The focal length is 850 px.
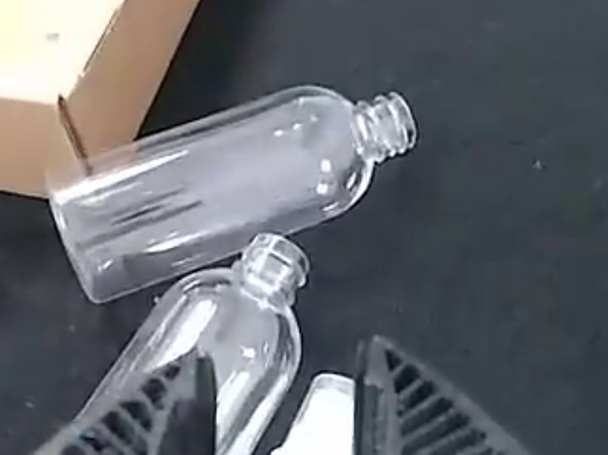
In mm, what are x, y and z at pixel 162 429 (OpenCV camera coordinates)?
(-19, 28, 115)

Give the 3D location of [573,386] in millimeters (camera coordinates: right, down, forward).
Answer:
(73, 43, 231)

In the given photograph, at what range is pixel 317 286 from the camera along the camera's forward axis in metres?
0.252

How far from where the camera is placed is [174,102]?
11.68 inches

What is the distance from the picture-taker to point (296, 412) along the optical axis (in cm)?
23.1

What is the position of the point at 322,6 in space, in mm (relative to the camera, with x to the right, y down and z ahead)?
(7, -83, 318)

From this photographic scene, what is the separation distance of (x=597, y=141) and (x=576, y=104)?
0.017 m

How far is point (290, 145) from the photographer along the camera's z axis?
245mm

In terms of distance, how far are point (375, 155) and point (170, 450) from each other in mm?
155

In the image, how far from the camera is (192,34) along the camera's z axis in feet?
1.031

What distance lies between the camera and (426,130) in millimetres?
283

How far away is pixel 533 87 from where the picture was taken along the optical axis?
289mm

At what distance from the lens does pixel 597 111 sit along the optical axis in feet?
0.924

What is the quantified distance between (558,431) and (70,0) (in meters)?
0.235

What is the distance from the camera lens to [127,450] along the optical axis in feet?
0.364

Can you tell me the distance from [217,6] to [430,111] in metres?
0.094

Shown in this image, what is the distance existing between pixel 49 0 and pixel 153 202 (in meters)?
0.131

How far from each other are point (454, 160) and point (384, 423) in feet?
0.559
